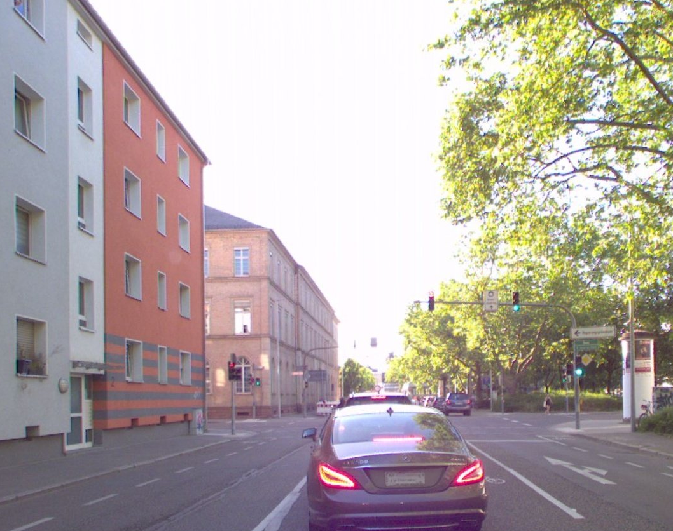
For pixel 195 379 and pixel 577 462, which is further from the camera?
pixel 195 379

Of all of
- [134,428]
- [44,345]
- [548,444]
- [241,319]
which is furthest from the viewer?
[241,319]

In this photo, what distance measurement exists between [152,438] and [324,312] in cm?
5617

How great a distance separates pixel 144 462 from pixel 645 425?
1649cm

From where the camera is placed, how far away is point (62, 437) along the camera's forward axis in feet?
53.0

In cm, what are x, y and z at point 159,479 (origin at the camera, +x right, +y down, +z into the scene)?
(-349, 420, 1195)

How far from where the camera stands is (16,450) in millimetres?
14285

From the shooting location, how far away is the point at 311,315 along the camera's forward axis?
214ft

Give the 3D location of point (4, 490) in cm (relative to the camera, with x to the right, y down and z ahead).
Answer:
(-574, 387, 1062)

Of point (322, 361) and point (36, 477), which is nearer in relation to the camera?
point (36, 477)

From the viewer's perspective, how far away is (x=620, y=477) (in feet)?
34.1

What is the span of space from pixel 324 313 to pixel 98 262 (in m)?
59.7

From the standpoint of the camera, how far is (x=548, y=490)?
29.6 feet

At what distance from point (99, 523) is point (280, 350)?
41317mm

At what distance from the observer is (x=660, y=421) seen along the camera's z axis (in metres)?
18.9

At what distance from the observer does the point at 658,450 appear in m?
14.8

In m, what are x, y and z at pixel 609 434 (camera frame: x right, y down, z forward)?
(9.51, 5.74, 20.11)

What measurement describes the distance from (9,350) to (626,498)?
12991 mm

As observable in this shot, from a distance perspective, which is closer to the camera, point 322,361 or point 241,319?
point 241,319

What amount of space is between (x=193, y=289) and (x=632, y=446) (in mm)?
18596

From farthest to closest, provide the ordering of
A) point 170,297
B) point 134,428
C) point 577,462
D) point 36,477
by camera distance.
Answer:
point 170,297, point 134,428, point 577,462, point 36,477

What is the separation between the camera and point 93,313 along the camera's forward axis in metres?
18.5

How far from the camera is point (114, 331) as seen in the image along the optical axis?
19420mm
